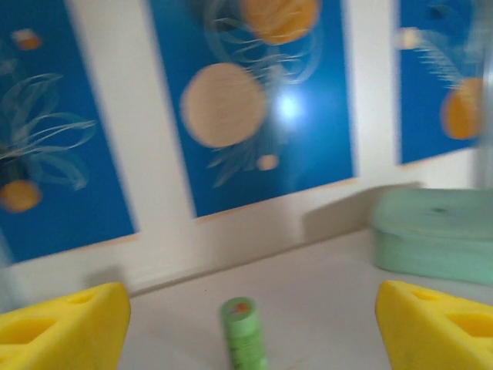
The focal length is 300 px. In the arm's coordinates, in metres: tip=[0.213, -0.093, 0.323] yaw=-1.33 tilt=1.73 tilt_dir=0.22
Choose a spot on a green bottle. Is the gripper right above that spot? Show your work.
Green bottle: at (244, 331)
Going straight down, the gripper lands: below the image
Offset right in the image ≈ -0.044 m
Offset up in the image ≈ 0.235 m
Image right, in the arm's axes = (cos(yaw), sin(yaw)) = (cos(-1.33), sin(-1.33)) = (0.238, -0.971)
Image up, in the arm's axes = (-sin(yaw), cos(yaw)) = (0.971, 0.238)
Move = offset right * image right + offset up * image up = -0.044 * (0.238, -0.971) + 0.235 * (0.971, 0.238) = (0.218, 0.099) m
Goal = tip + move = (0.213, -0.093) + (0.218, 0.099) = (0.431, 0.006) m
Distance to move = sqrt(0.218^2 + 0.099^2) = 0.239 m
Lined up (within 0.02 m)? 0.239 >= 0.02, so no
